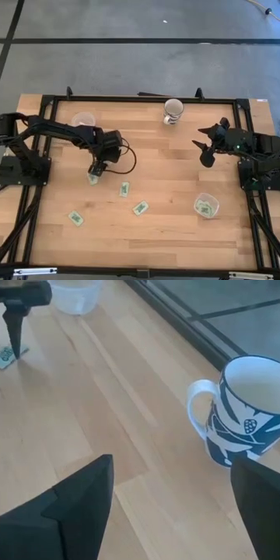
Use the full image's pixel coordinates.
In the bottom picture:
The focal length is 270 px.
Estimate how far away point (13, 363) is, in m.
0.399
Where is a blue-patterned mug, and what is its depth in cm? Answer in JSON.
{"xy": [254, 408], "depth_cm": 23.4}
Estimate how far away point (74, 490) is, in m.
0.075
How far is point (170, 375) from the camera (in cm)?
42.2
